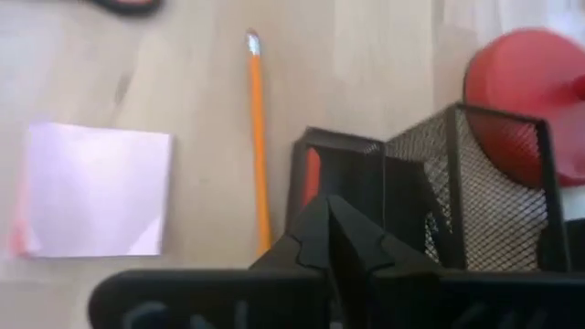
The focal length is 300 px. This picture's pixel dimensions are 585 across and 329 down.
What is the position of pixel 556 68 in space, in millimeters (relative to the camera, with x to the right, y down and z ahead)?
(234, -84, 258)

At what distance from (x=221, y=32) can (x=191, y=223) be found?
0.457 feet

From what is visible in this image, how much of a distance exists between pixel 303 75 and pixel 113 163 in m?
0.144

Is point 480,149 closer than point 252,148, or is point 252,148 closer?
point 252,148

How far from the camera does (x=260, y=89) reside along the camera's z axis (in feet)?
0.707

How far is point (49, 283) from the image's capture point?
16.1 cm

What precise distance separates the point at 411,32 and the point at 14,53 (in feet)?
0.969

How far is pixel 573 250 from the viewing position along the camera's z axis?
218 mm

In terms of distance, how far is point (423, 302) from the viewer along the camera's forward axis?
41 mm

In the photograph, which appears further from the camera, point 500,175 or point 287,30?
point 500,175

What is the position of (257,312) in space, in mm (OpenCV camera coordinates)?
(-4, 17, 34)

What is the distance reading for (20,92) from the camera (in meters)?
0.177

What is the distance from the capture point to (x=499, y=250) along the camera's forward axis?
0.793ft

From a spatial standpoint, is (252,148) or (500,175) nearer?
(252,148)

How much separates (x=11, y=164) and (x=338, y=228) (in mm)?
196

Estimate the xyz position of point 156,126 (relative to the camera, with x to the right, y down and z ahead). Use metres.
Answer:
(-0.089, -0.024, 0.193)

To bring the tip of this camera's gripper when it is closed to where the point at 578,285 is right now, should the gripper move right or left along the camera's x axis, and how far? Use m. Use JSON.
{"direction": "right", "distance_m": 0.023}

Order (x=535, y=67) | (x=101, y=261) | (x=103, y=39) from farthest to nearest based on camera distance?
(x=535, y=67), (x=103, y=39), (x=101, y=261)

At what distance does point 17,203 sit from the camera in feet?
0.474

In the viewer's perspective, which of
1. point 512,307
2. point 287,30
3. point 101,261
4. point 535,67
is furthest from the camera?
point 535,67

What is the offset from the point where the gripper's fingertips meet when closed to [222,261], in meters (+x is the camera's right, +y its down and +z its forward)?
(-0.055, 0.044, 0.077)

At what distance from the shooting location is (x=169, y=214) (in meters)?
0.184

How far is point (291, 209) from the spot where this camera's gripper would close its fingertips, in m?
0.089

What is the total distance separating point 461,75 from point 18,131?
1.101ft

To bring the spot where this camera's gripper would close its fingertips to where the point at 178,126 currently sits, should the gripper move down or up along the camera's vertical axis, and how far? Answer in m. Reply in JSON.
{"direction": "up", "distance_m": 0.043}

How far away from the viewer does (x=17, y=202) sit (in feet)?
0.475

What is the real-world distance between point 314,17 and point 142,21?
0.130m
